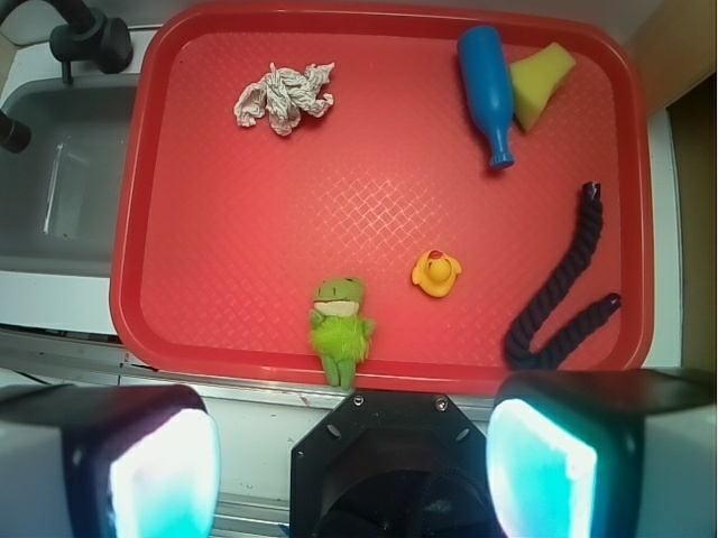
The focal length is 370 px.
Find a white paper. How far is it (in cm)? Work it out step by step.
Location: (283, 96)
Edges: (238, 99), (333, 99)
Span in pixels = 333 − 238 = 95 px
Real span ≈ 7.6 cm
Depth = focal length × real span / span in pixels = 370 × 7.6 / 95 = 29.6 cm
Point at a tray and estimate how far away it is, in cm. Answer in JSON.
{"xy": [281, 224], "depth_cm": 29.3}
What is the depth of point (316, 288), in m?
0.287
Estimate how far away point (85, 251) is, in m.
0.306
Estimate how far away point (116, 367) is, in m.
0.292
